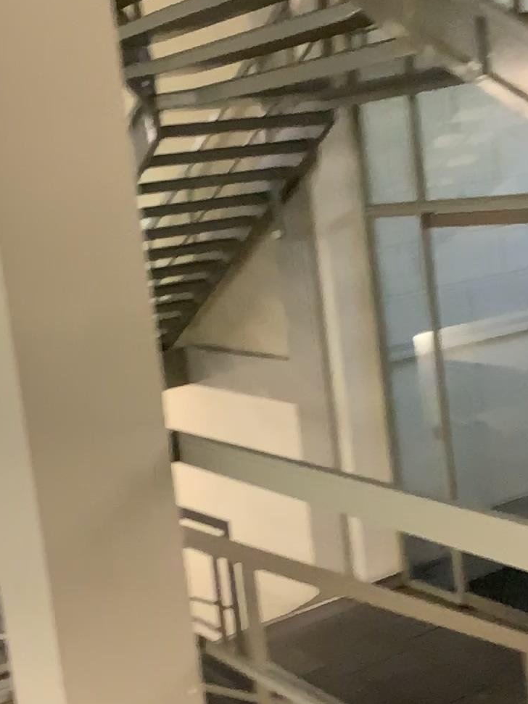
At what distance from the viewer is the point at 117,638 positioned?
2904mm

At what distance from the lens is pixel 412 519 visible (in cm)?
212

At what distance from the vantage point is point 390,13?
190 inches

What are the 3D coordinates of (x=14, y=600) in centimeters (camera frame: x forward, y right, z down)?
(288, -61, 61)

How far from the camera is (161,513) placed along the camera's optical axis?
117 inches

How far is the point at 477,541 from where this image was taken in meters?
1.92

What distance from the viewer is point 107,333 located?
2814 millimetres

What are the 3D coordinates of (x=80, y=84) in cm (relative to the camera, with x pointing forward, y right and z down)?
(274, -43, -63)

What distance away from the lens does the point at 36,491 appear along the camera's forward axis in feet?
9.03

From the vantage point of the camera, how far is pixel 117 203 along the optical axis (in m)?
2.78

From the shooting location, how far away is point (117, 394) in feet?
9.36
